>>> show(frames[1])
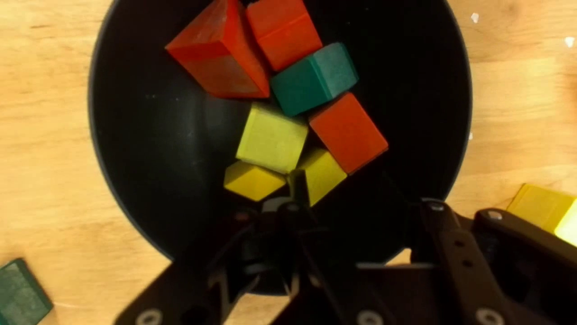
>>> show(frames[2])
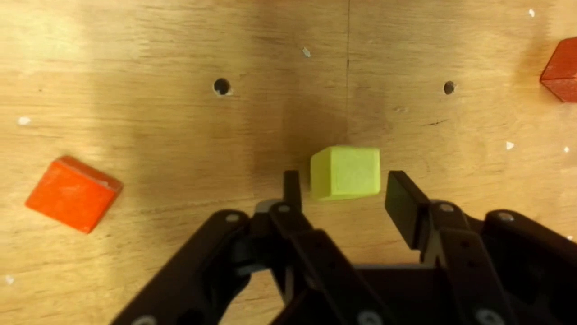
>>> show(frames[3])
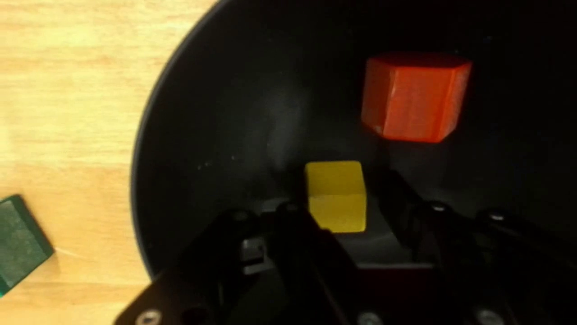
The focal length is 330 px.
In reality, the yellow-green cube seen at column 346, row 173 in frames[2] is 3.1cm wide.
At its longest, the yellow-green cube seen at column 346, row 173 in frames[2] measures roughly 4.3cm.
